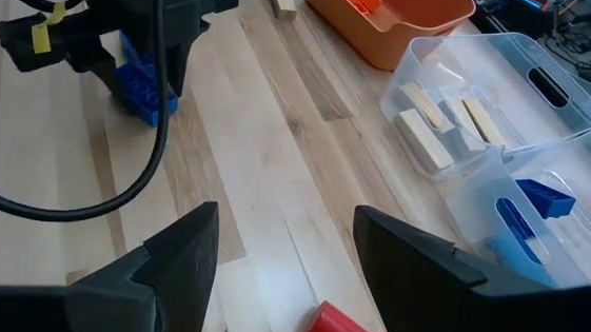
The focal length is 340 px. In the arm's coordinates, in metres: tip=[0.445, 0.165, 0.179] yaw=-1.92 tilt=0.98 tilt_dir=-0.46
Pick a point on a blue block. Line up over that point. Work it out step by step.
Blue block: at (552, 202)
Where the gripper would land: (232, 319)
Error right in the picture ≈ 0.307 m
Error up in the picture ≈ 0.107 m
Picture right, in the arm's axes = (cos(yaw), sin(yaw)) = (cos(-1.92), sin(-1.92)) = (-0.342, -0.940)
Picture up, in the arm's axes = (-sin(yaw), cos(yaw)) = (0.940, -0.342)
Move = error right * picture right + error up * picture up = 0.307 * (-0.342, -0.940) + 0.107 * (0.940, -0.342) = (-0.004, -0.325) m
Target = tip + move = (0.445, 0.165) + (-0.004, -0.325) = (0.441, -0.160) m
Distance to move = sqrt((-0.004)^2 + (-0.325)^2) = 0.325 m
Lined up before the move (within 0.02 m)? 0.325 >= 0.02, so no
